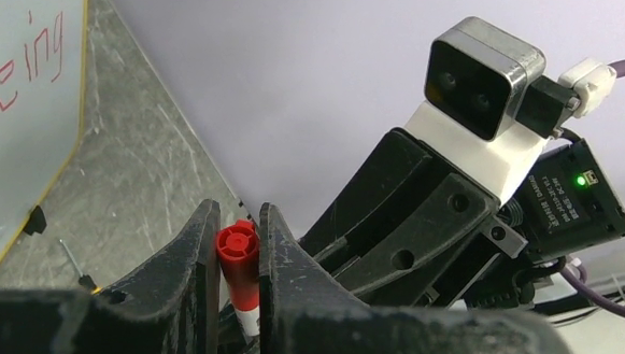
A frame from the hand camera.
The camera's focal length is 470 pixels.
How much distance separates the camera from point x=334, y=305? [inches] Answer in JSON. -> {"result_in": 3.0}
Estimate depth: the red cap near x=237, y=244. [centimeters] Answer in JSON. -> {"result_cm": 11.9}
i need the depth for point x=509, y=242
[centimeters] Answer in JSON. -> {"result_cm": 20.5}
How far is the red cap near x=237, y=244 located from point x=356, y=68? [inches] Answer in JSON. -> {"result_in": 26.1}
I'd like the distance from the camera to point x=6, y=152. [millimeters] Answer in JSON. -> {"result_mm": 356}
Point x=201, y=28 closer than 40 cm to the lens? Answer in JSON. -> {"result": false}
